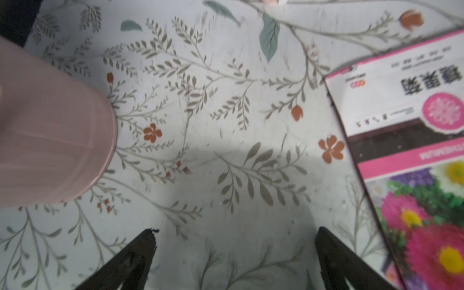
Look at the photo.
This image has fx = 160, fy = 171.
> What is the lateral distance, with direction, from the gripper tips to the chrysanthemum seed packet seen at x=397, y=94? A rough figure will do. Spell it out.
Right by one hundred nine millimetres
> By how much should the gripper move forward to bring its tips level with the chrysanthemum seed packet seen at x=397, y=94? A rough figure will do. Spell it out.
Forty-seven millimetres
